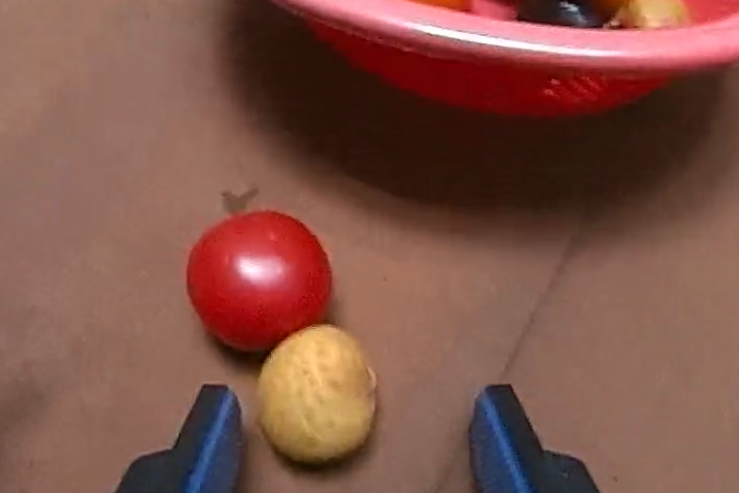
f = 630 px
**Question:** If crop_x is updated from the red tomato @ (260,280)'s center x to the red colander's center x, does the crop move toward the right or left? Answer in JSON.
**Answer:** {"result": "right"}

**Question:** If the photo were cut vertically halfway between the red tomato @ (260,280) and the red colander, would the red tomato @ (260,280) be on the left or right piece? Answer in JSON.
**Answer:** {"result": "left"}

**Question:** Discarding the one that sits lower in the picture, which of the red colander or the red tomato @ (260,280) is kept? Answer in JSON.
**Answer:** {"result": "the red colander"}

